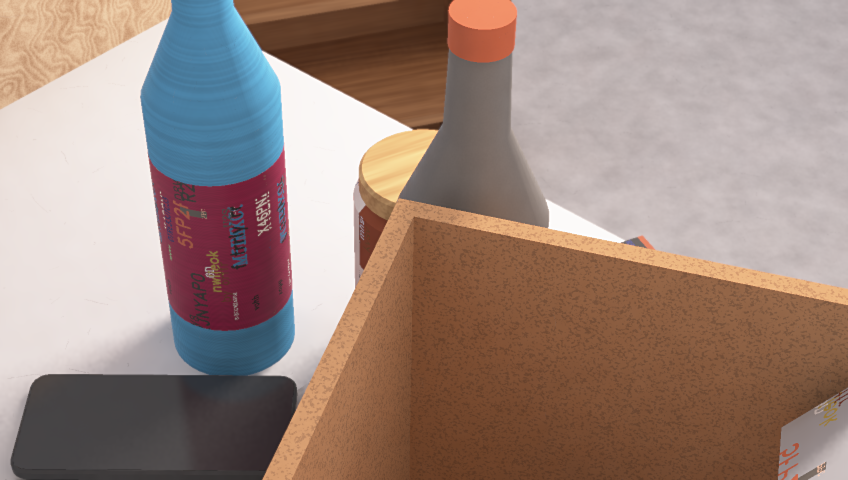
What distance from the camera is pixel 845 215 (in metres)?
2.207

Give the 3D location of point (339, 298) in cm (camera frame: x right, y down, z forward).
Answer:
(-5.5, 3.8, 92.2)

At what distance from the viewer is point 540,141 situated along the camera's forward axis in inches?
91.92

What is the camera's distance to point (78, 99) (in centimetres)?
108.1

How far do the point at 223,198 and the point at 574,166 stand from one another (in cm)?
155.5

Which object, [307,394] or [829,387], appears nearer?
[307,394]

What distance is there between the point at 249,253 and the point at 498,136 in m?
0.211

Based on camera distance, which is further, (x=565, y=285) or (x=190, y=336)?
(x=190, y=336)

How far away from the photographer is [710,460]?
690 mm

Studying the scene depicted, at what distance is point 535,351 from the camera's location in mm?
677

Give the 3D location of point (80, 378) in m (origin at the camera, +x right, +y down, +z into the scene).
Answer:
(-0.206, 0.083, 0.853)

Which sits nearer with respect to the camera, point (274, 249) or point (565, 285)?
point (565, 285)

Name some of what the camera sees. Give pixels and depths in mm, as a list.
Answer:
- phone [152,426]: 825 mm

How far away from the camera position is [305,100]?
1.085 meters

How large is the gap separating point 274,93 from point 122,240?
24.4 cm

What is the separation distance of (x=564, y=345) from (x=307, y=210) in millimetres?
358

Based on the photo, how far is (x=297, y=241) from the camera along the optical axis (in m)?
0.963

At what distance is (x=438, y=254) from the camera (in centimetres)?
65.4
